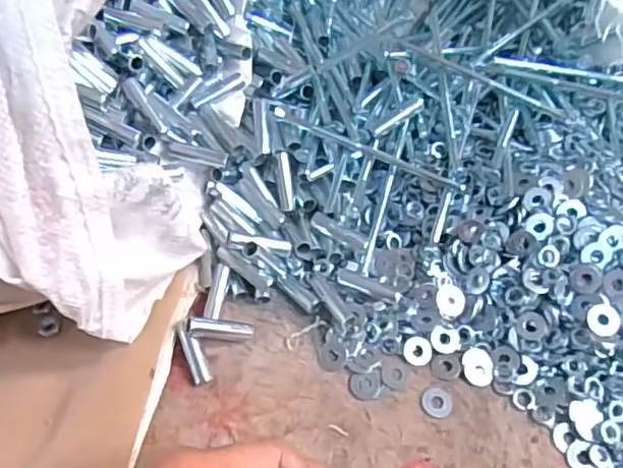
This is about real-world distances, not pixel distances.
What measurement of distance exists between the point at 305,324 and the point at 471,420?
0.396 feet

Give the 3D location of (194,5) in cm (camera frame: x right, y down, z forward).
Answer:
(-8.7, -17.0, 45.0)

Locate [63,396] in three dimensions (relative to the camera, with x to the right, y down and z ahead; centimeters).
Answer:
(-15.0, 9.9, 36.7)

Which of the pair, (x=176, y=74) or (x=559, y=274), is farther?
(x=176, y=74)

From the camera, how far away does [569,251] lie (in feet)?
1.278

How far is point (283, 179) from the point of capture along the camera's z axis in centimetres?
43.5

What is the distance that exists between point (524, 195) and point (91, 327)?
0.287 metres

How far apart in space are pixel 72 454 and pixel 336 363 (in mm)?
164

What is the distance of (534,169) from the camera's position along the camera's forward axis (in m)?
0.419

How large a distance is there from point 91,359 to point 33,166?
14.7 cm

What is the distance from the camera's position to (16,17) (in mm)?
276

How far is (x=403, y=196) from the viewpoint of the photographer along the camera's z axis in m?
0.443

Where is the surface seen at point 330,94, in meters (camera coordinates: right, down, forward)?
(0.015, -0.108, 0.467)

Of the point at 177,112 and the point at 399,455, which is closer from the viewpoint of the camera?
the point at 399,455

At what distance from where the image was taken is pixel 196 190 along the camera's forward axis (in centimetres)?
42.8

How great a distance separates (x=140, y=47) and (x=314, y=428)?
284mm

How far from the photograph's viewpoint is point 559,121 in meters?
0.453

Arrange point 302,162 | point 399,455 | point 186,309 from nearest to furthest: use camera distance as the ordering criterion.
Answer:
1. point 399,455
2. point 186,309
3. point 302,162

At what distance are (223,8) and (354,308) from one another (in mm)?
242

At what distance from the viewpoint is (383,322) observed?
0.403 m

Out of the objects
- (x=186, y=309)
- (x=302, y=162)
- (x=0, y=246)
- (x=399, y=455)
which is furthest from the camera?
(x=302, y=162)

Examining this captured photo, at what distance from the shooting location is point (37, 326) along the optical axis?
394 mm

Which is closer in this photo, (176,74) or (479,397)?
(479,397)
